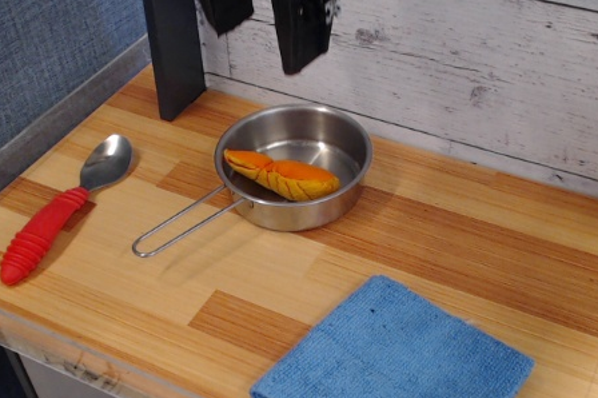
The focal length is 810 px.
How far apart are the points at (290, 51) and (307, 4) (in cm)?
2.7
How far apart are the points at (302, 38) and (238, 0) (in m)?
0.068
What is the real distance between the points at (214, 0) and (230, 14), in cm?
1.5
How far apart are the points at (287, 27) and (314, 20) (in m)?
0.013
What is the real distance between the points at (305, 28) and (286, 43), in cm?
1.4
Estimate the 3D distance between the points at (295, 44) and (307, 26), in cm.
1.1
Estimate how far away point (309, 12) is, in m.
0.377
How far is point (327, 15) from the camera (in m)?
0.372
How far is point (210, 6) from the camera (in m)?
0.421
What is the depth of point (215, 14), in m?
0.425
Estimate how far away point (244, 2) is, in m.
0.436
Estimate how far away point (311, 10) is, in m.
0.374
